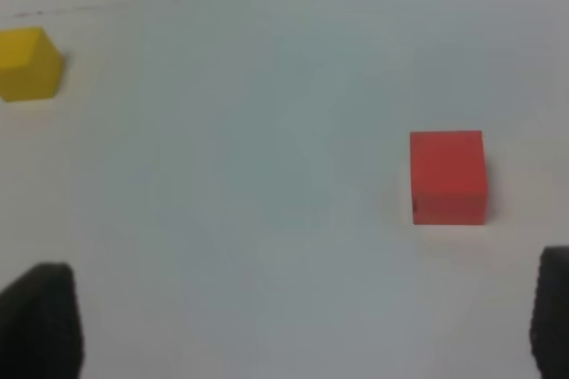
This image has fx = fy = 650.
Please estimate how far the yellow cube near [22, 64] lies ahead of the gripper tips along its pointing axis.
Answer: 34.8 cm
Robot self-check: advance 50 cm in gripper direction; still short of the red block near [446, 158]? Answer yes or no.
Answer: no
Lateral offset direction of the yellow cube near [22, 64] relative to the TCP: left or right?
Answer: left
